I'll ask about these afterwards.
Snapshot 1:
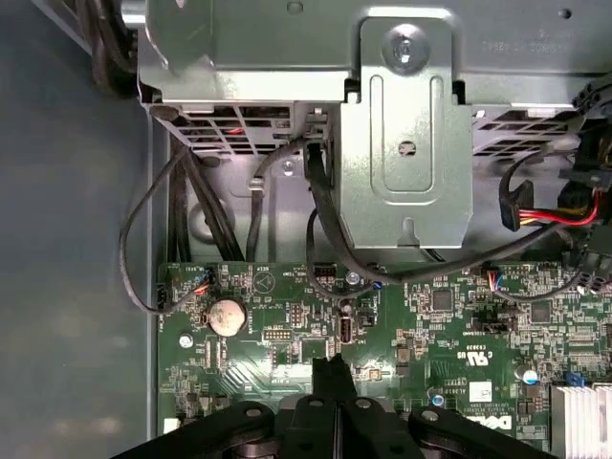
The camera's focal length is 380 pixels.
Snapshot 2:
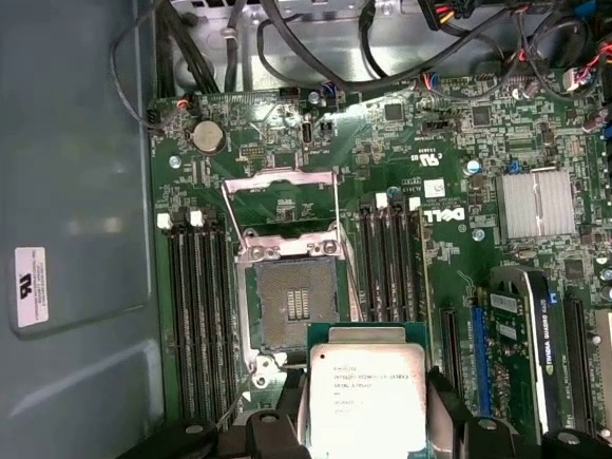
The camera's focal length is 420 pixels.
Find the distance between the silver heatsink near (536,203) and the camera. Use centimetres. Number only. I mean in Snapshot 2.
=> 26.5
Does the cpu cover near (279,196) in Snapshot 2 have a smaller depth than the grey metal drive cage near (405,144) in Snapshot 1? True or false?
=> False.
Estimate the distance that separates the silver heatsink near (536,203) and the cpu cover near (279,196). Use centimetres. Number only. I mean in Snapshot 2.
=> 16.5
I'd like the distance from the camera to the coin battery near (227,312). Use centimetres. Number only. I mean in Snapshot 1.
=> 20.8
